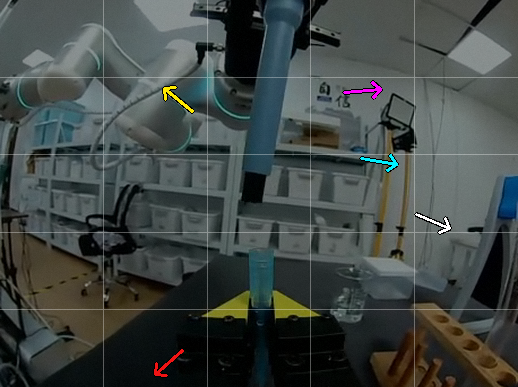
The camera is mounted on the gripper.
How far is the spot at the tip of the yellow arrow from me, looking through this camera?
29 cm
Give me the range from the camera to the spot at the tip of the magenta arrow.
226 cm
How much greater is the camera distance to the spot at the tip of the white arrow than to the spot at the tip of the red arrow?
189 cm
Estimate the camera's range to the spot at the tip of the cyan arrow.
217 cm
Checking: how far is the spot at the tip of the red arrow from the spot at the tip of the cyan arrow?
256 cm
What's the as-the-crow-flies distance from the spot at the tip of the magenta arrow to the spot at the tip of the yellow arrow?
268 cm
